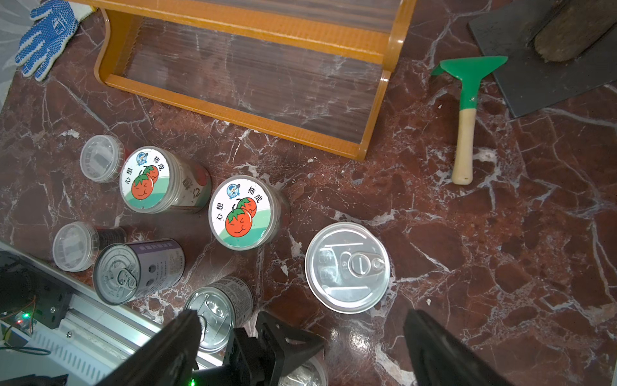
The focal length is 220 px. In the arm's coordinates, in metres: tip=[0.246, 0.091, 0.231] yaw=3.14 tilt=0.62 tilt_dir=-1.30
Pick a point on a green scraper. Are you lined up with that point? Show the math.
Green scraper: at (468, 68)
Where the gripper would land if lowered vertically: (324, 268)
Error right in the image ≈ 0.173 m
Error up in the image ≈ 0.218 m
Image right, in the arm's axes = (cos(yaw), sin(yaw)) = (cos(3.14), sin(3.14)) = (-1.000, 0.002)
Image up, in the arm's axes = (-sin(yaw), cos(yaw)) = (-0.002, -1.000)
Move = error right · image right + error up · image up = 0.173 · (-1.000, 0.002) + 0.218 · (-0.002, -1.000) = (-0.173, -0.218) m
New position = tip + move = (0.246, 0.091) + (-0.173, -0.218) = (0.073, -0.127) m
Distance to move = √((-0.173)² + (-0.218)²) = 0.278 m
Lined up (within 0.02 m)? 0.278 ≥ 0.02, so no
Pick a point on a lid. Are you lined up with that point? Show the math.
Lid: at (348, 261)
Where the gripper would land if lowered vertically: (324, 268)
Error right in the image ≈ 0.021 m
Error up in the image ≈ 0.006 m
Image right, in the arm's axes = (cos(yaw), sin(yaw)) = (cos(3.14), sin(3.14)) = (-1.000, 0.002)
Image up, in the arm's axes = (-sin(yaw), cos(yaw)) = (-0.002, -1.000)
Move = error right · image right + error up · image up = 0.021 · (-1.000, 0.002) + 0.006 · (-0.002, -1.000) = (-0.021, -0.006) m
New position = tip + move = (0.246, 0.091) + (-0.021, -0.006) = (0.225, 0.085) m
Distance to move = √((-0.021)² + (-0.006)²) = 0.022 m
Lined up (within 0.02 m)? 0.022 ≥ 0.02, so no
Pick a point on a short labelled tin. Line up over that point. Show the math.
Short labelled tin: at (138, 268)
Where the gripper would land if lowered vertically: (324, 268)
Error right in the image ≈ -0.244 m
Error up in the image ≈ -0.017 m
Image right, in the arm's axes = (cos(yaw), sin(yaw)) = (cos(3.14), sin(3.14)) = (-1.000, 0.002)
Image up, in the arm's axes = (-sin(yaw), cos(yaw)) = (-0.002, -1.000)
Move = error right · image right + error up · image up = -0.244 · (-1.000, 0.002) + (-0.017) · (-0.002, -1.000) = (0.244, 0.017) m
New position = tip + move = (0.246, 0.091) + (0.244, 0.017) = (0.490, 0.108) m
Distance to move = √(0.244² + 0.017²) = 0.245 m
Already lined up (within 0.02 m)? 0.245 ≥ 0.02, so no
